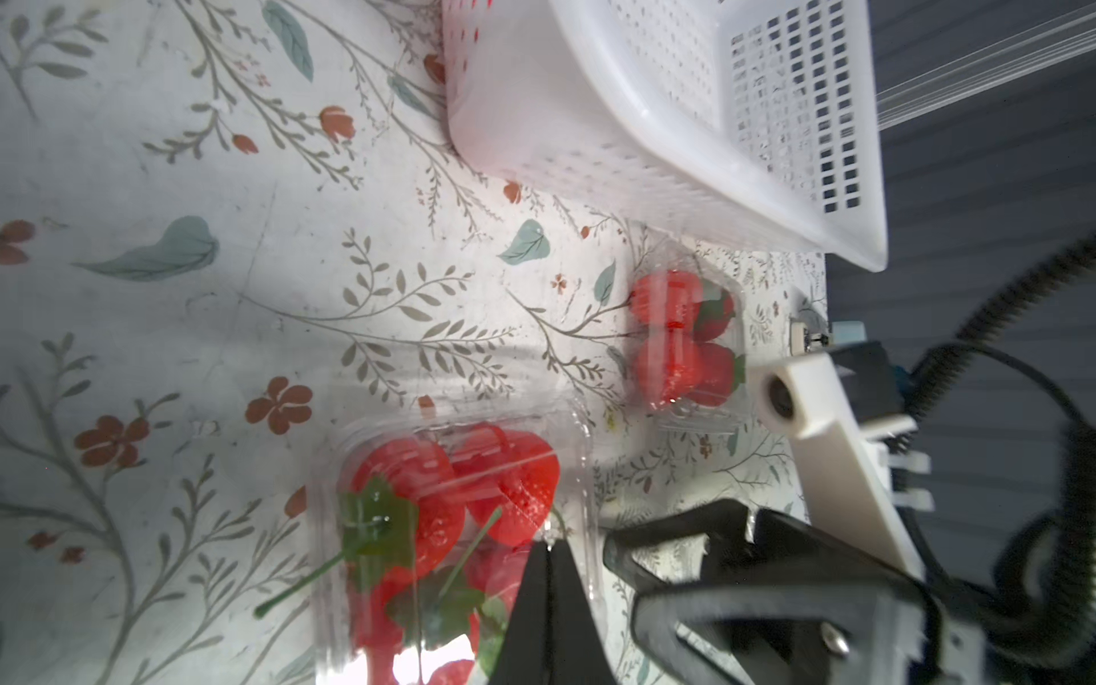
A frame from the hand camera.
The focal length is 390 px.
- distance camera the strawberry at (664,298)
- 0.218 meters.
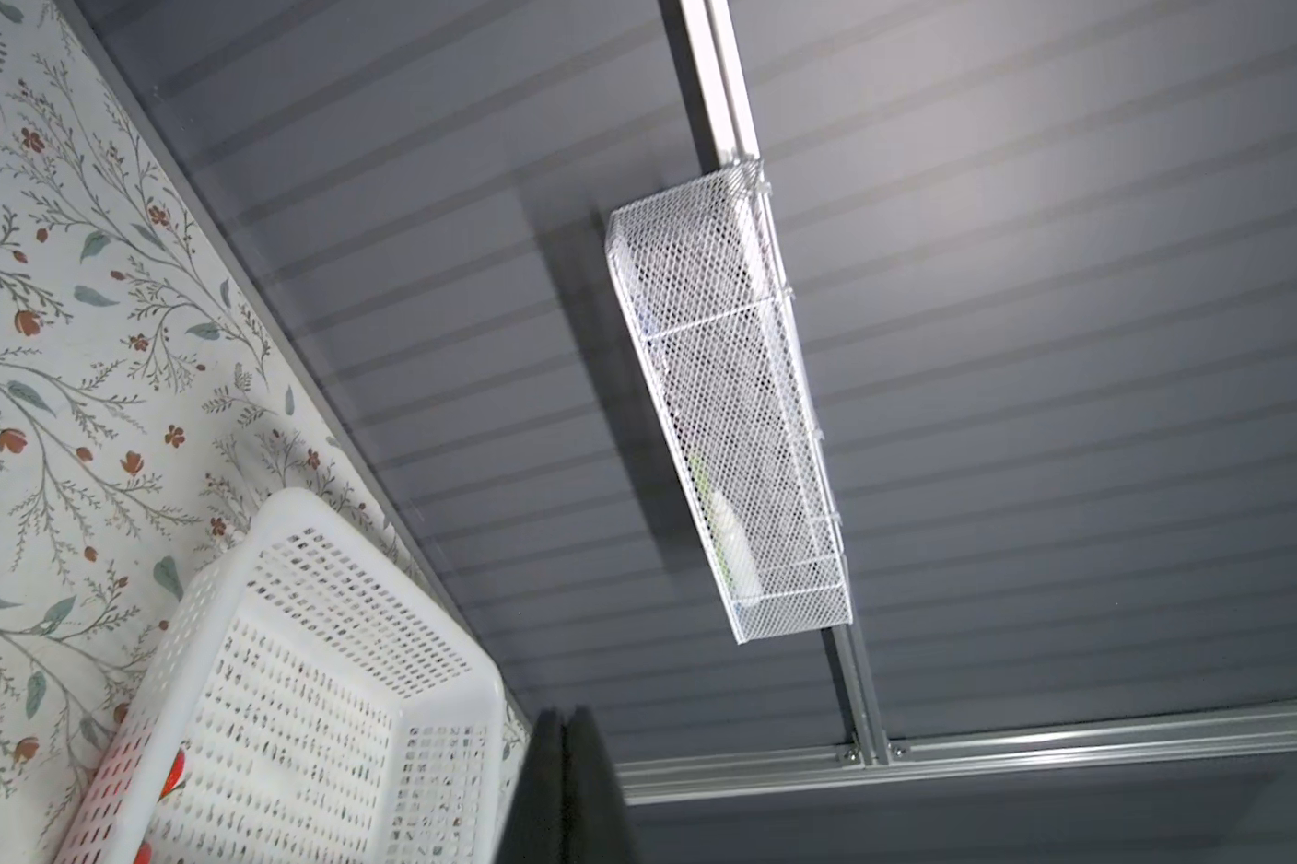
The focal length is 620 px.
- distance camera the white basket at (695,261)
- 0.424 meters.
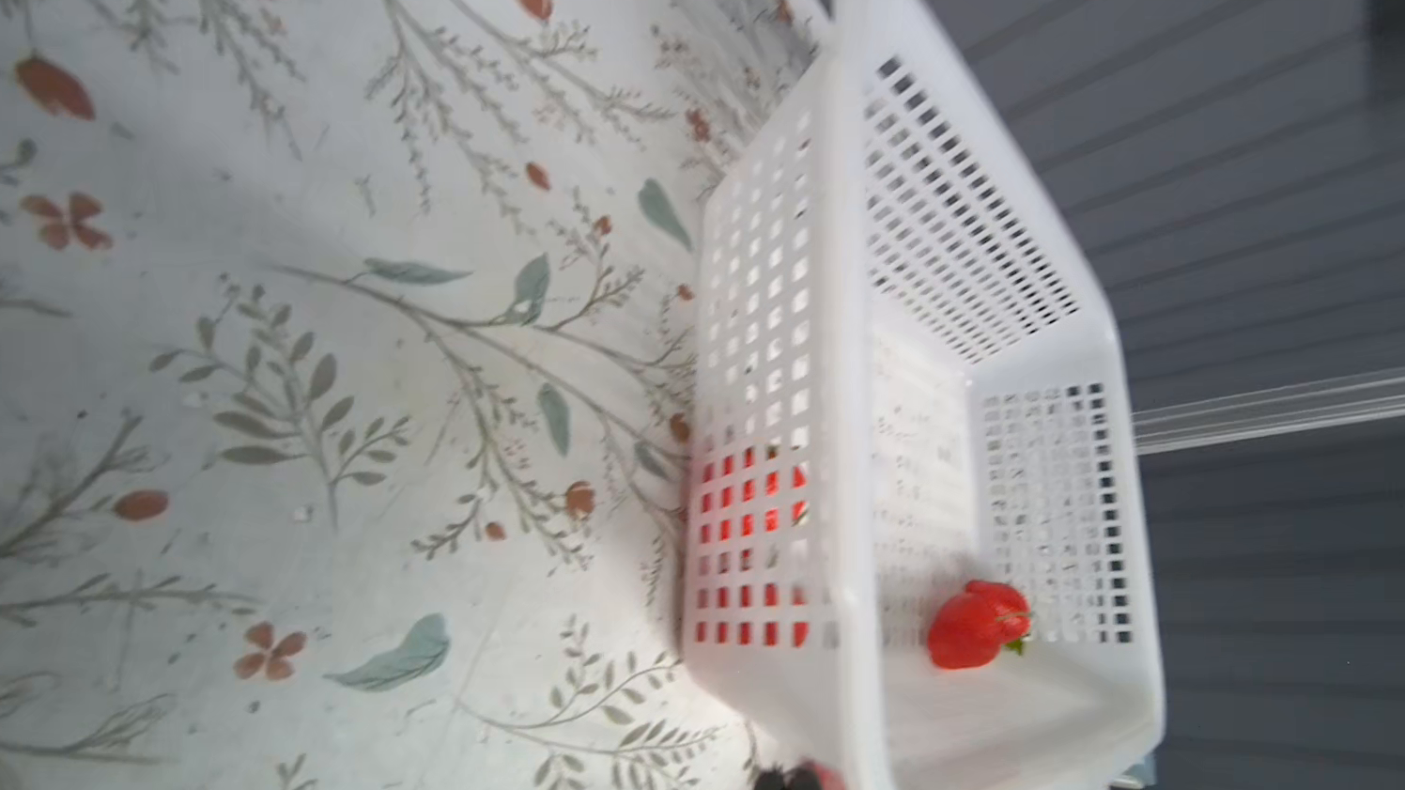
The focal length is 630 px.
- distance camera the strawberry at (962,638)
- 0.359 meters.
